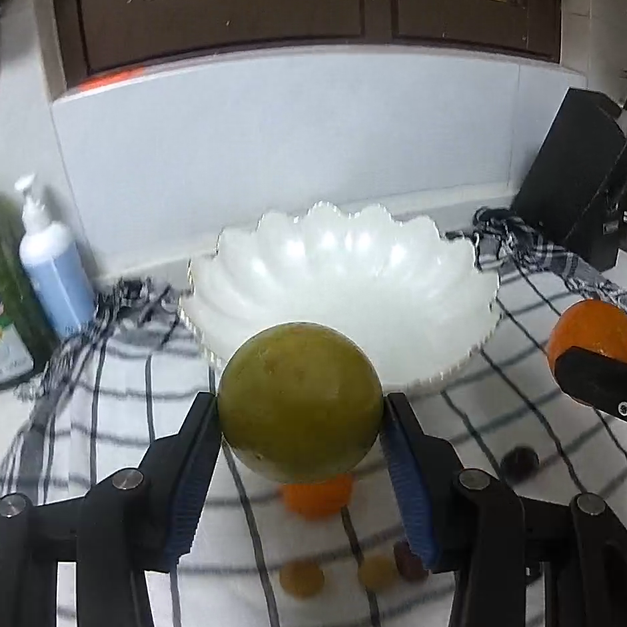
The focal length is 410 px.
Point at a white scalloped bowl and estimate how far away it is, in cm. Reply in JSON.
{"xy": [402, 291], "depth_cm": 42.7}
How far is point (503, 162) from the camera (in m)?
0.55
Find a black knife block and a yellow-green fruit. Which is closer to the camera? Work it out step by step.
Black knife block: pixel (576, 182), depth ≈ 41.8 cm
Yellow-green fruit: pixel (298, 399), depth ≈ 9.5 cm
Comparison: 9.5 < 41.8
Closer: yellow-green fruit
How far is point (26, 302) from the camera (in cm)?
34.2
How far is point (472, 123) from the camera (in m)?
0.49
